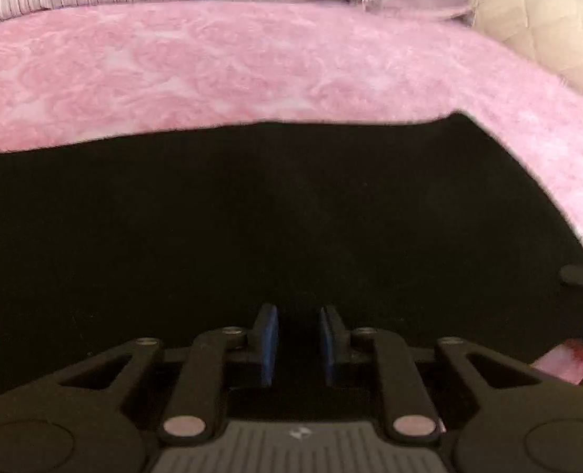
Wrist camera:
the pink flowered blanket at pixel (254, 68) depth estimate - 46 cm
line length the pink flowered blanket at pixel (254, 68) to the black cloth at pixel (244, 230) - 33 cm
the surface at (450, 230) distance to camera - 24 cm
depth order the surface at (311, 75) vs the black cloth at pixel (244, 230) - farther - The surface at (311, 75)
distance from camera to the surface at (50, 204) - 19 cm
